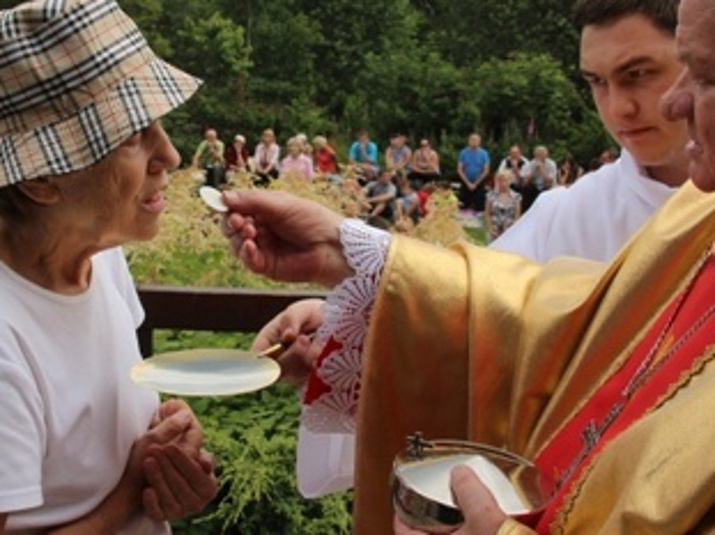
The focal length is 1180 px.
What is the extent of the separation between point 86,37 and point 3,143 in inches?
8.6

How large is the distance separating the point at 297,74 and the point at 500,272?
3252 cm

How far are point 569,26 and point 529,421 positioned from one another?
3348 centimetres

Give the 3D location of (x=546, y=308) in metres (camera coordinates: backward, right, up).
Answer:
(-2.24, 0.35, -0.08)

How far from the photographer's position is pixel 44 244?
1.94 m

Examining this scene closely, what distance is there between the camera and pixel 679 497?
1443 mm

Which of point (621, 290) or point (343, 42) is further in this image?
point (343, 42)

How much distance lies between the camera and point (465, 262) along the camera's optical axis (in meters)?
2.35

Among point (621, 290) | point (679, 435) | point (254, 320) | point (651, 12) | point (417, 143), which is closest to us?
point (679, 435)

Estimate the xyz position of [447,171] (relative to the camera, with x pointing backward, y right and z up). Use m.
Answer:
(-28.27, 2.14, 2.32)

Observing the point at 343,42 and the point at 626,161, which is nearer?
the point at 626,161

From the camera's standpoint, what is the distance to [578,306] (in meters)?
2.19

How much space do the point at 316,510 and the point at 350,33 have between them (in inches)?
1261

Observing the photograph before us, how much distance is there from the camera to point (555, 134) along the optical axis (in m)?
29.9

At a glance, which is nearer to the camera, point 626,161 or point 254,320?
point 626,161

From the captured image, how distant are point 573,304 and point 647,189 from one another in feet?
3.07

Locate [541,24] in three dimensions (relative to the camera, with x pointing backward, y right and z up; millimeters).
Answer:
(-34813, 5440, 7217)

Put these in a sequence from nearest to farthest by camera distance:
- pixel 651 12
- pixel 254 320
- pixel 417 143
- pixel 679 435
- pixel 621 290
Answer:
pixel 679 435 < pixel 621 290 < pixel 651 12 < pixel 254 320 < pixel 417 143

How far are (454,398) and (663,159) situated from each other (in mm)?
1022

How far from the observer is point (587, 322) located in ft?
7.20

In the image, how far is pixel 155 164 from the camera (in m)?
2.01

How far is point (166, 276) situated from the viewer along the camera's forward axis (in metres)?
5.07

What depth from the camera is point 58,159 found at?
184cm
